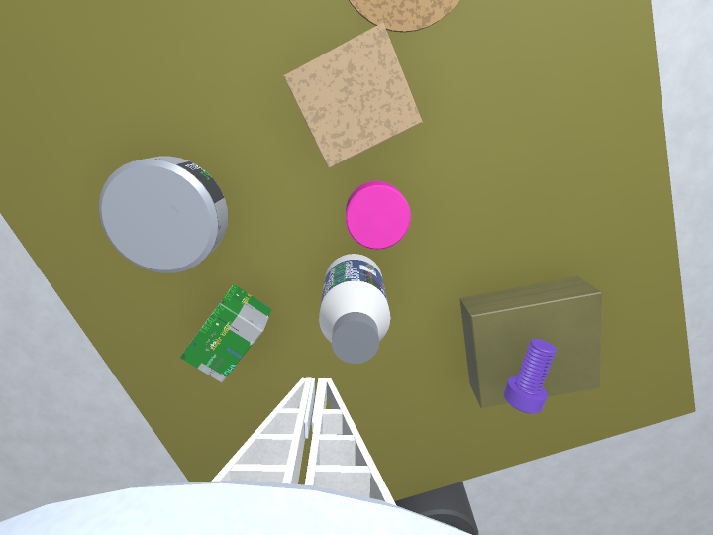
would 61mm of forward travel leave the gripper short of the bottle
1. Yes
2. No
1
Distance and direction, both horizontal and vertical, from the gripper's aim to the box seen at x=354, y=96?
1. right by 8mm, up by 82mm
2. right by 8mm, down by 82mm
1
Tell the distance of the fingers tips to pixel x=197, y=190.
1. 100mm
2. 220mm
3. 149mm
4. 68mm
2
Is the fingertip distance to the box seen at x=227, y=334 shorter than 460mm?
1. No
2. Yes
2
